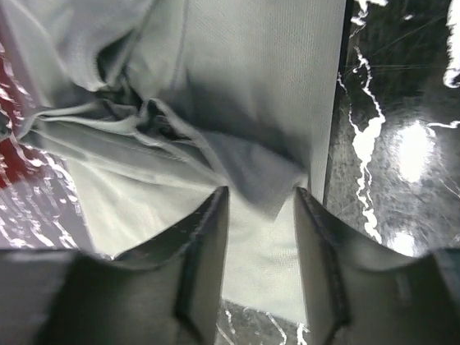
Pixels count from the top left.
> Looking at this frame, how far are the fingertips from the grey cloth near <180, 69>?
3.7 inches
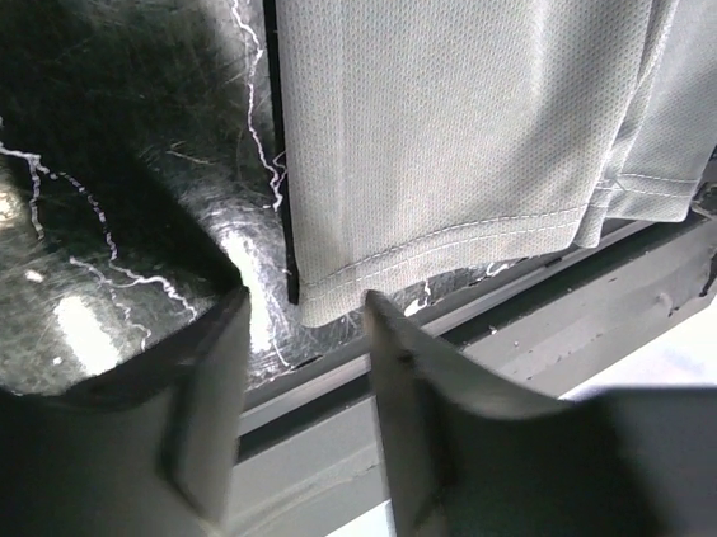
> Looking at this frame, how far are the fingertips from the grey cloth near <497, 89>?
3.3 inches
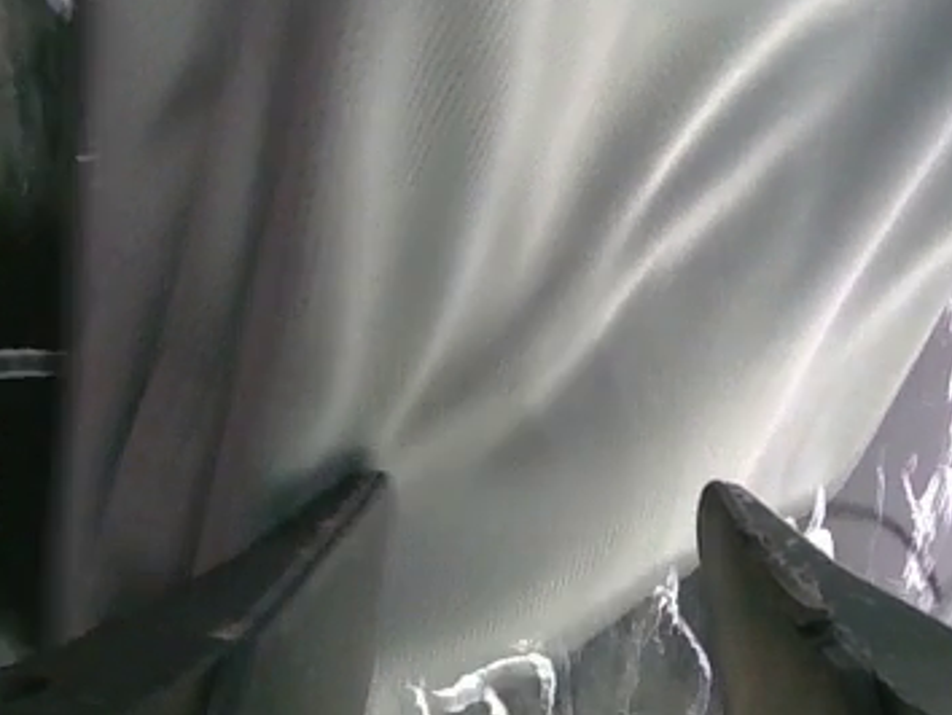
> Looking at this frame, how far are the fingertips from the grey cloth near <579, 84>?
2.4 inches
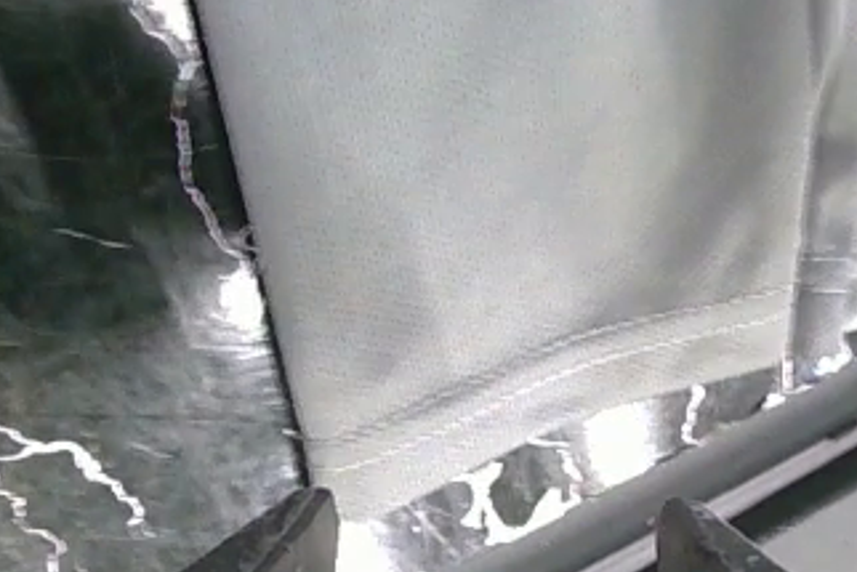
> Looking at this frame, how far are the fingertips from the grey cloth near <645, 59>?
3.7 inches
